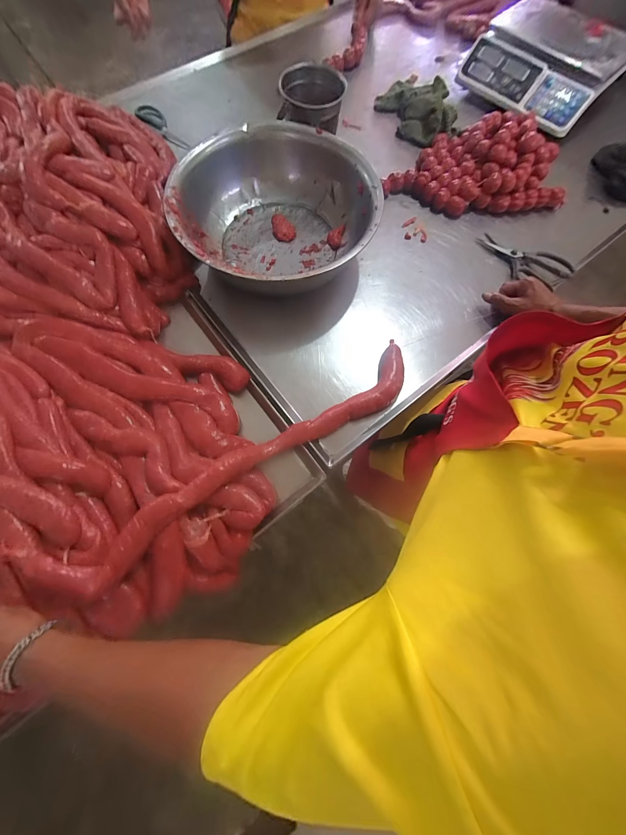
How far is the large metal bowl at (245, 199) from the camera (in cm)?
58.0
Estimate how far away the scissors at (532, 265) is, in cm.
63.6
